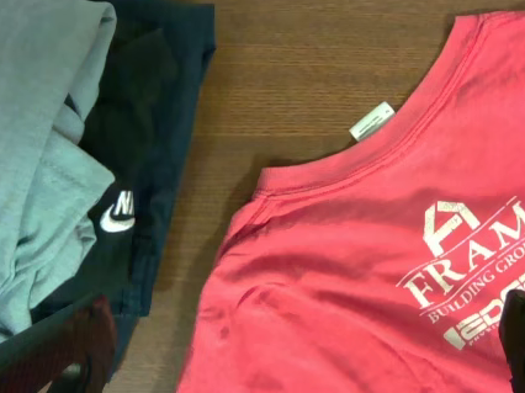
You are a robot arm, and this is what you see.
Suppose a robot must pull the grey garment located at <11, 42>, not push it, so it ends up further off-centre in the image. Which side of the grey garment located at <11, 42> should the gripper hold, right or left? Left.
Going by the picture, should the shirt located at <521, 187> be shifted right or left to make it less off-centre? Left.
